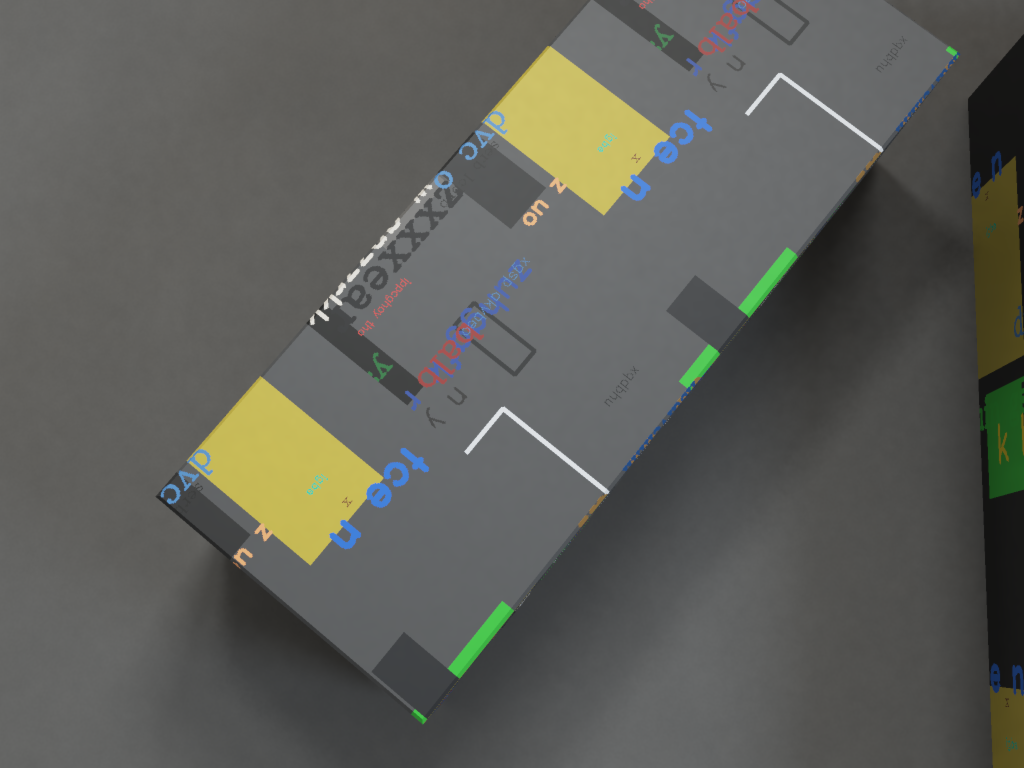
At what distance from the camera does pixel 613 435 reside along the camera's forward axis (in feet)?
0.902

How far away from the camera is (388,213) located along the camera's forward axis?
35.7cm

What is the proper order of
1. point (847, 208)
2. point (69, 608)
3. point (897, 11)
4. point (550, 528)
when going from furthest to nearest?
point (847, 208) > point (69, 608) > point (897, 11) > point (550, 528)

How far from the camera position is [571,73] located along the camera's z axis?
0.291 m

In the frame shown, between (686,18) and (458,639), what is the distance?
5.91 inches

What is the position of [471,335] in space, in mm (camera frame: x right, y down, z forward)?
(-9, -11, 279)

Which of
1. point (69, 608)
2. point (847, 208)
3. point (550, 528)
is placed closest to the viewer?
point (550, 528)

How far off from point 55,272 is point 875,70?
0.223 m

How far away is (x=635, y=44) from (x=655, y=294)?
0.060 m

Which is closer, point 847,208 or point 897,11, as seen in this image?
point 897,11

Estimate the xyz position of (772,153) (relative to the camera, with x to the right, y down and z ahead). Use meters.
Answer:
(0.059, -0.052, 0.287)

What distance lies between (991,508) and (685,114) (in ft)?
0.446

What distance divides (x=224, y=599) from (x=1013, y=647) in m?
0.203

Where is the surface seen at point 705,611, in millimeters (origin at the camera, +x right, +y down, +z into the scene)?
(51, 60, 336)

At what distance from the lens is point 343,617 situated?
26.7 cm

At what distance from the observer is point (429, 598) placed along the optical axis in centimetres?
26.8

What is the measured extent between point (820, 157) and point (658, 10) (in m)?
0.051

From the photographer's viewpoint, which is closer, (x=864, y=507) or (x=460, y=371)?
(x=460, y=371)

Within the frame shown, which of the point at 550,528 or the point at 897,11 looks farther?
the point at 897,11

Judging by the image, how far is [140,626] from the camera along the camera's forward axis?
1.098ft

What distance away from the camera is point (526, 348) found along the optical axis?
279 mm

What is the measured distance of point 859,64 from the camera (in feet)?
0.957

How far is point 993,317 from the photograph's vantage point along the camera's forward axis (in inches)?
13.28
